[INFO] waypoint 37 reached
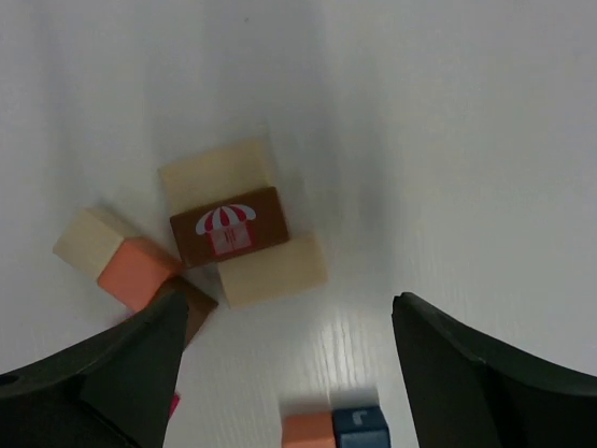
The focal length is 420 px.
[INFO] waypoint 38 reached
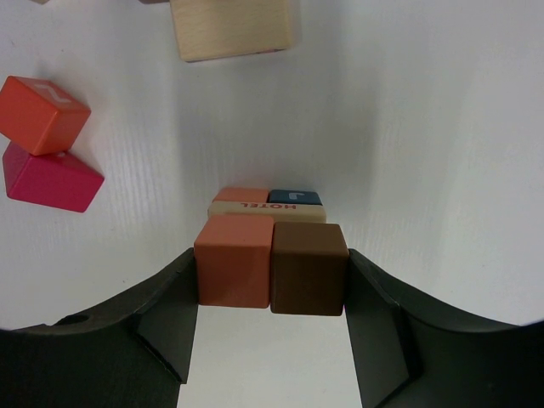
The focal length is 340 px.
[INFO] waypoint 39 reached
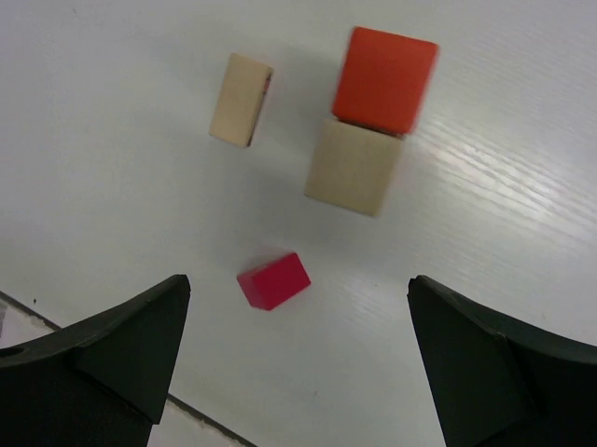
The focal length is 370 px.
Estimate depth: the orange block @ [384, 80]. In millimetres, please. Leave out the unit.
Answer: 122
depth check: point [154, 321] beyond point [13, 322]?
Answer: No.
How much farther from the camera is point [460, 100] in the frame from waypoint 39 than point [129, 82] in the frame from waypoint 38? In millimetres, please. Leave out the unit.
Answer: 47
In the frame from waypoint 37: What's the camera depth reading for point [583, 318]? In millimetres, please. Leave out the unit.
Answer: 254
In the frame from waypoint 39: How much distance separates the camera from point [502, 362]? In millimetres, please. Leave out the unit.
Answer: 80
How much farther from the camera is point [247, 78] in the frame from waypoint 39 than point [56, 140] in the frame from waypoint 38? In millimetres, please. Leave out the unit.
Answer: 71
